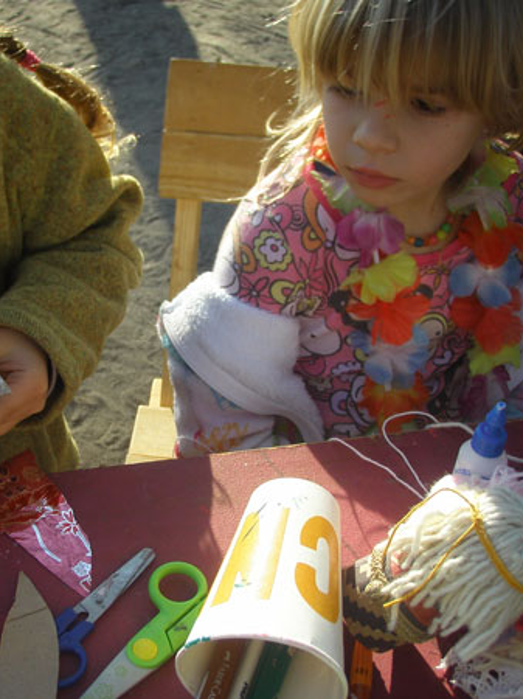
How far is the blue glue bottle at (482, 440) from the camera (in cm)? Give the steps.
Edges: (506, 405), (452, 474)
True size ~ 9.6 cm
Size in the image = sqrt((506 - 452)**2 + (474 - 405)**2) = 88 px
Focal length ~ 740 px
Depth = focal length * true size / size in the image = 740 * 9.6 / 88 = 80.7 cm
